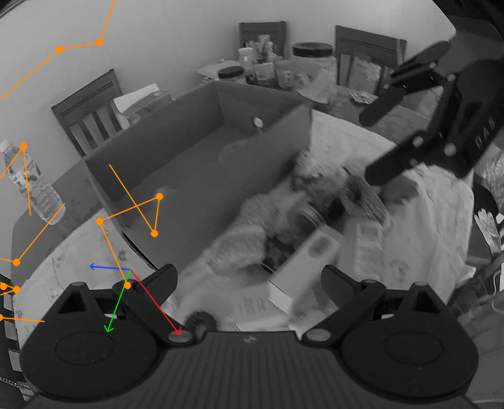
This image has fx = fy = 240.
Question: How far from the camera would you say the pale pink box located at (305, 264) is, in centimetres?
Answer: About 19 centimeters

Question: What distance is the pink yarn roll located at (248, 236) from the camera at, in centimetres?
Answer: About 23 centimeters

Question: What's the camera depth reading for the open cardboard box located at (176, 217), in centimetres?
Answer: About 22 centimeters

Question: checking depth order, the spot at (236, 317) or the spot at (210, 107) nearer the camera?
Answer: The spot at (236, 317)

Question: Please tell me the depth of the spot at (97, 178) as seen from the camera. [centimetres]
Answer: About 33 centimeters

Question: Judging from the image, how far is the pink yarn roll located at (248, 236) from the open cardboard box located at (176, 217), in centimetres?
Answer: About 7 centimeters

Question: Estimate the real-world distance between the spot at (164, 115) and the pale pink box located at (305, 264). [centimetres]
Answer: About 35 centimeters

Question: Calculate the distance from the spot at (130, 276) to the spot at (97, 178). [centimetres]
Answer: About 18 centimeters

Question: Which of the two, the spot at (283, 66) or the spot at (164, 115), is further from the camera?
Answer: The spot at (283, 66)

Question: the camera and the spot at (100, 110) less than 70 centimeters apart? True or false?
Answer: False

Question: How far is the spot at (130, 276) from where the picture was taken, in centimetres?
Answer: About 28 centimeters

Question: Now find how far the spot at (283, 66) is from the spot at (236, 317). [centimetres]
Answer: About 60 centimeters

